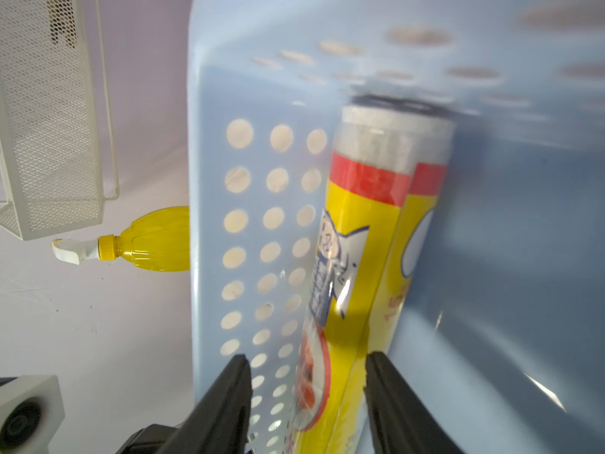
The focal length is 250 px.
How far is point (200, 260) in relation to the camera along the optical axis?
9.8 cm

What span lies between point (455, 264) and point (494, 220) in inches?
0.83

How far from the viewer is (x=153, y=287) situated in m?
0.49

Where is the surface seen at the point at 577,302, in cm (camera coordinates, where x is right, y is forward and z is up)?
(7.8, 7.1, -2.0)

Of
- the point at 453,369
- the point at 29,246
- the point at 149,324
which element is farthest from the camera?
the point at 149,324

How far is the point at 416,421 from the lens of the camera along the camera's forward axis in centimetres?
6.1

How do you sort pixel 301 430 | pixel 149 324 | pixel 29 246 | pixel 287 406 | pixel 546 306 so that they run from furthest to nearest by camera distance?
pixel 149 324, pixel 29 246, pixel 287 406, pixel 301 430, pixel 546 306

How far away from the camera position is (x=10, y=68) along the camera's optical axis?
227 millimetres

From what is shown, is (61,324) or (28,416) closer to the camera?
(28,416)

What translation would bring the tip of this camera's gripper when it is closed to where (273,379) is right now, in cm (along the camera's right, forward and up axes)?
(-1.7, 4.0, -2.6)

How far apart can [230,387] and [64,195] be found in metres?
0.32

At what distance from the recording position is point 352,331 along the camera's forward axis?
0.10 meters

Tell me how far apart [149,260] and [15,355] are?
11.80 inches

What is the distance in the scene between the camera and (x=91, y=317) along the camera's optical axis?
450mm

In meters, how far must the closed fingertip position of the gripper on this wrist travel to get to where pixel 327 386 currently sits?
0.02

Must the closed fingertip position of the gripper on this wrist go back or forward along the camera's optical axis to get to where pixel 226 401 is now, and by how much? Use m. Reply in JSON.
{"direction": "back", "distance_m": 0.025}

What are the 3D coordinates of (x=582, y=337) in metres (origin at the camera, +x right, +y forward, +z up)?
(0.079, 0.071, -0.029)

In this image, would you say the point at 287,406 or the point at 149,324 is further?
the point at 149,324

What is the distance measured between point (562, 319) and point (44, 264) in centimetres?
57.3

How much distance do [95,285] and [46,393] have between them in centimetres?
36.1

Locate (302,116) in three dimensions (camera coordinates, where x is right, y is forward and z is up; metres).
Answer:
(0.000, 0.096, 0.039)

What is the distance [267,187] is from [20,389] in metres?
0.17

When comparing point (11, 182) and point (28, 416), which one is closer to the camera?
point (28, 416)

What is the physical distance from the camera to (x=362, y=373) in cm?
10.2

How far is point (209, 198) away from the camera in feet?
0.30

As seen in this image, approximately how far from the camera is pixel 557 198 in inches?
2.79

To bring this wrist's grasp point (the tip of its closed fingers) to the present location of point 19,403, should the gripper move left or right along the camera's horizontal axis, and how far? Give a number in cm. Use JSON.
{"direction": "left", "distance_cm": 14.5}
